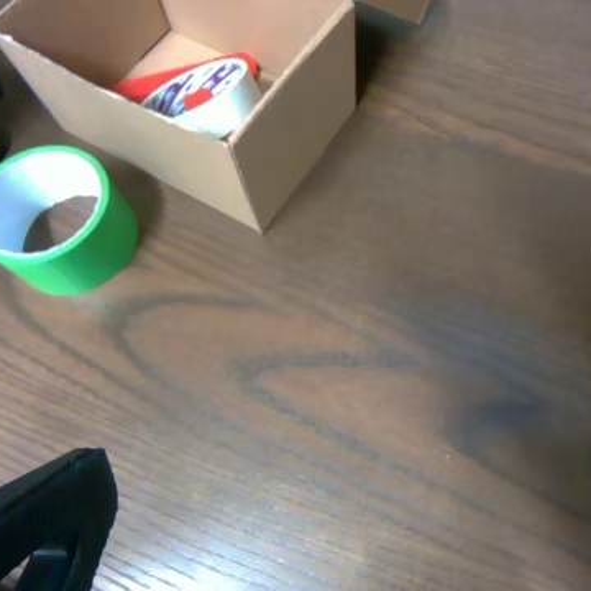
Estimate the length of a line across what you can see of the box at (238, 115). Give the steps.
Actual span: about 22.0 cm
Edges: (53, 115), (348, 115)
Span in pixels = 348 - 53 = 295 px
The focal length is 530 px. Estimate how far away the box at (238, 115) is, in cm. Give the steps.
Distance from the camera = focal length * actual span / span in pixels = 530 * 22.0 / 295 = 39.5 cm
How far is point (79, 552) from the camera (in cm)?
8.6
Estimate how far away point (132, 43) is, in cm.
42.9
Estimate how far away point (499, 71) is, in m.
0.442
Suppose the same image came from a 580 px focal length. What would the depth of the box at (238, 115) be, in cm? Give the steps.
Distance from the camera = focal length * actual span / span in pixels = 580 * 22.0 / 295 = 43.3 cm
